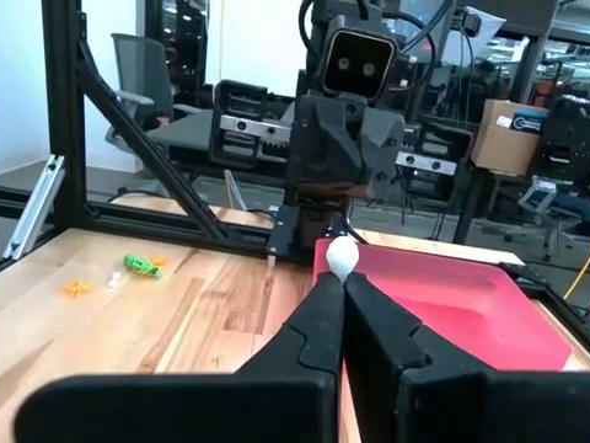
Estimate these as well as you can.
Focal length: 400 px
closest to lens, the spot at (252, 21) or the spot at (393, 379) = spot at (393, 379)
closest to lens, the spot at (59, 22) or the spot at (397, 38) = spot at (397, 38)
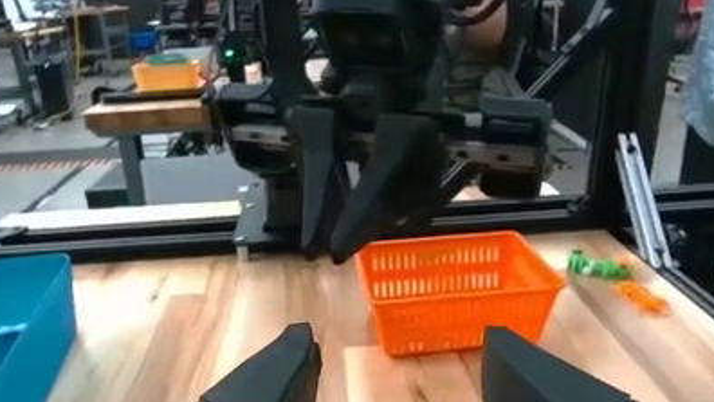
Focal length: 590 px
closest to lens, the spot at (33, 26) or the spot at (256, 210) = spot at (256, 210)
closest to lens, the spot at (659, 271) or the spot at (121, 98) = spot at (659, 271)
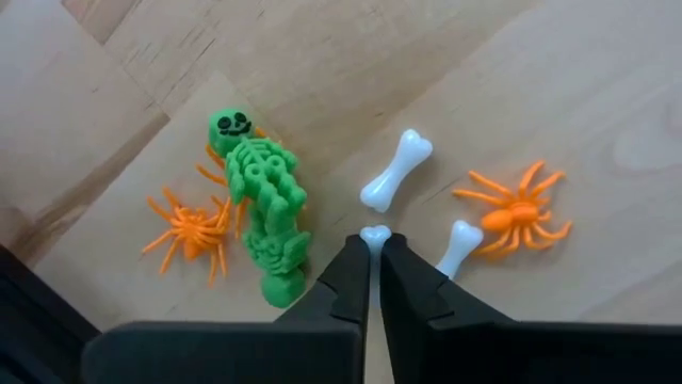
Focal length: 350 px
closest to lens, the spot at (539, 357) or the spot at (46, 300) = spot at (539, 357)
